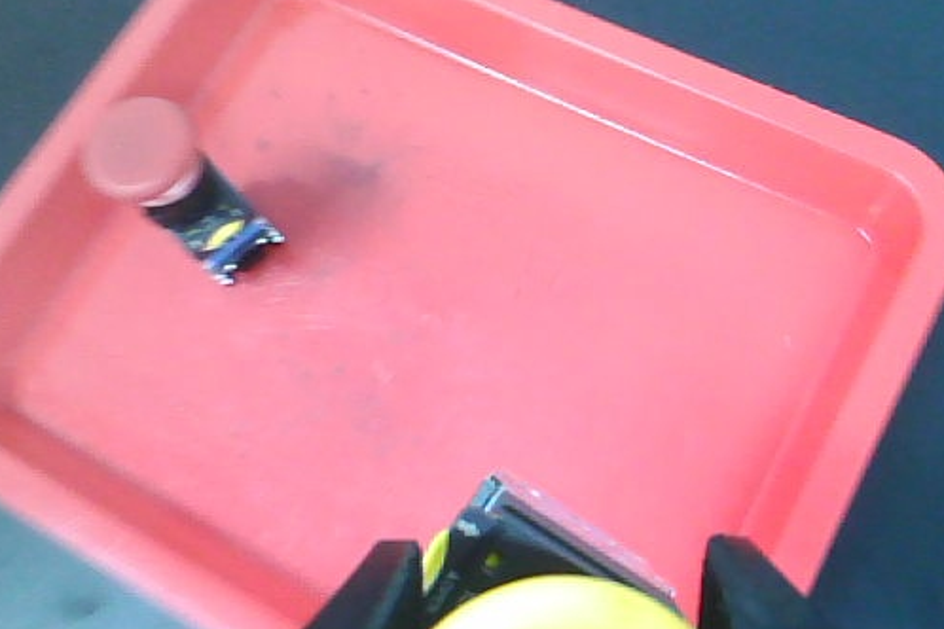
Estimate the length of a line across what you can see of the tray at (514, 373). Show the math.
Real span ≈ 33.0 cm
Endpoints: (17, 173), (847, 508)
Span in pixels = √((847 - 17)² + (508 - 173)²) = 895 px
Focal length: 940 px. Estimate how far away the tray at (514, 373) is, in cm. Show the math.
Distance from the camera = focal length × real span / span in pixels = 940 × 33.0 / 895 = 34.7 cm
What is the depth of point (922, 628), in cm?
32.2
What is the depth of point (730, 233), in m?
0.369
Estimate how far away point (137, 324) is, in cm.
37.5
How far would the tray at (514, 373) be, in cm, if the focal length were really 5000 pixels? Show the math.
Distance from the camera = focal length × real span / span in pixels = 5000 × 33.0 / 895 = 184.4 cm
